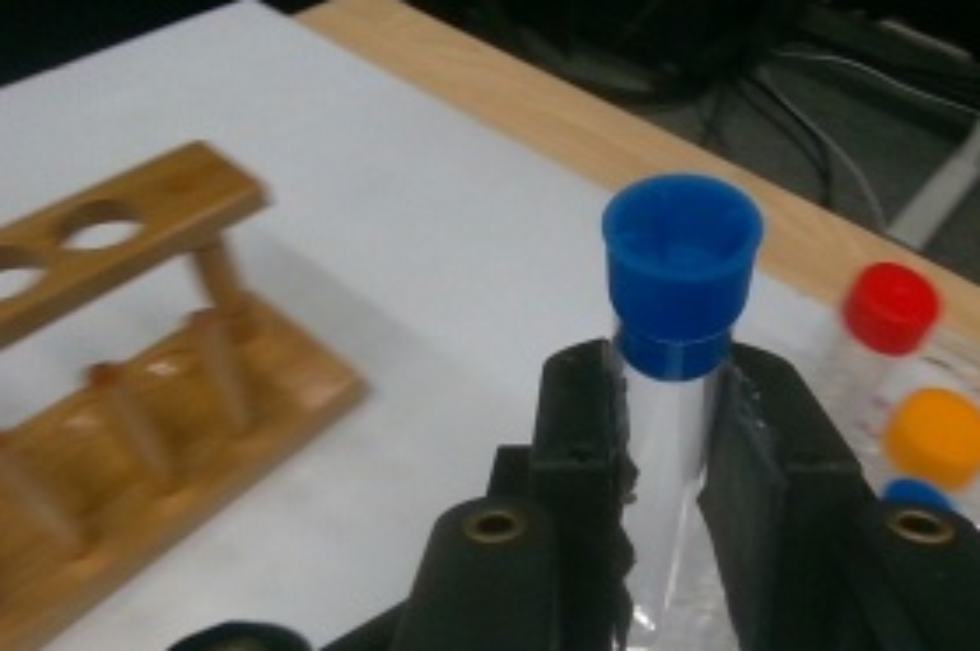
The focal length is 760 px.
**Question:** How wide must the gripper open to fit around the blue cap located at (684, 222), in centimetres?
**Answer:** ~1.2 cm

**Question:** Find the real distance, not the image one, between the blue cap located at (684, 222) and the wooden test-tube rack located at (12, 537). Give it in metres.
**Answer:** ~0.252 m

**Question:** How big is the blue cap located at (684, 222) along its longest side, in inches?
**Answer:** ~0.8 in

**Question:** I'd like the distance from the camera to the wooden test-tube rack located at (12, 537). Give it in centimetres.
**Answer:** ~23.0 cm

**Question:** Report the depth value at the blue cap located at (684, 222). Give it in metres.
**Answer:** ~0.070 m

